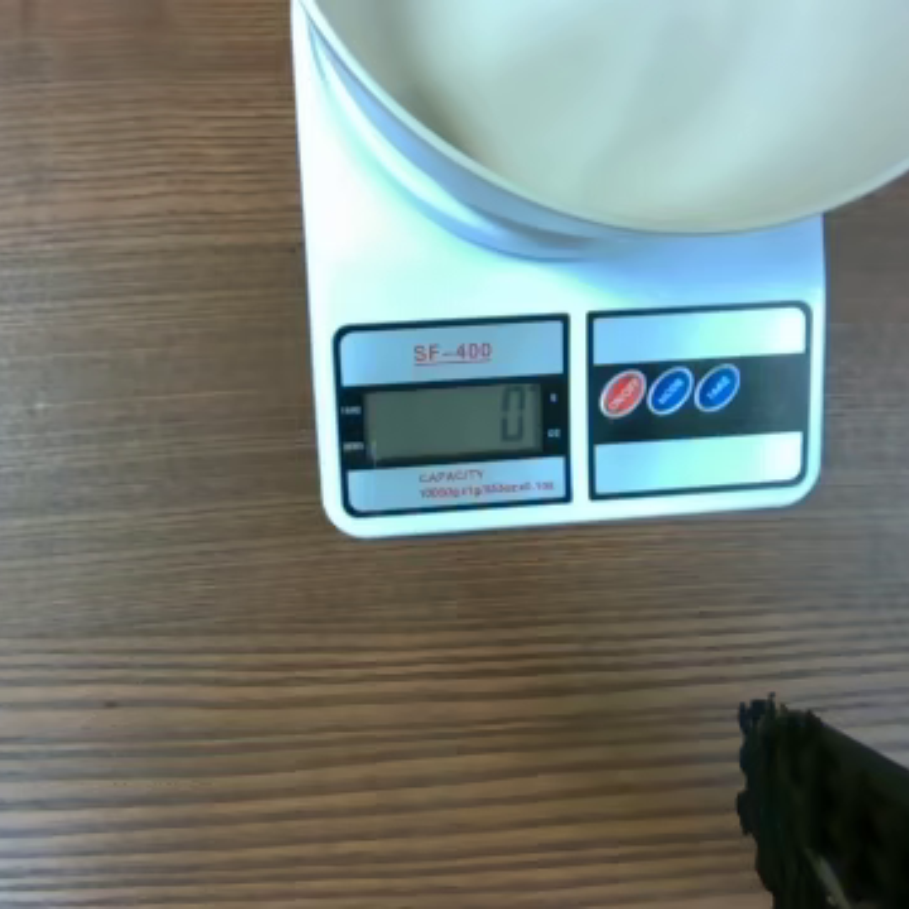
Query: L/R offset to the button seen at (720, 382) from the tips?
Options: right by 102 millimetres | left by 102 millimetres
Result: right by 102 millimetres
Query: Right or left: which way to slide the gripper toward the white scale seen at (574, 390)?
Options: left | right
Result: right
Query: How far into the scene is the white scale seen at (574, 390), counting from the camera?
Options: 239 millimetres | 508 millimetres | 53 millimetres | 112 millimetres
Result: 239 millimetres
